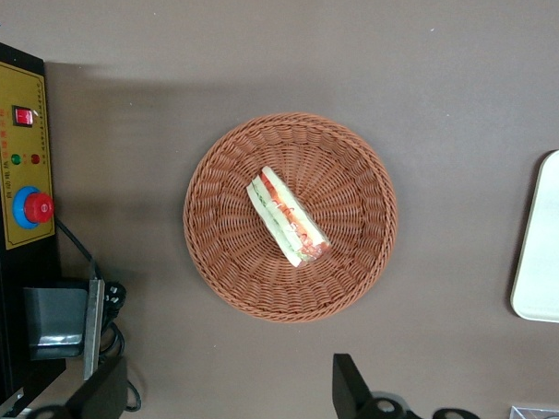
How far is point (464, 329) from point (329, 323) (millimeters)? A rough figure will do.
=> 214 millimeters
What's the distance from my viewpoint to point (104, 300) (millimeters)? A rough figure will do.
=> 522 millimeters
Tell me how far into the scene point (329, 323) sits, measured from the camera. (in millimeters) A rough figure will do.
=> 566 millimeters
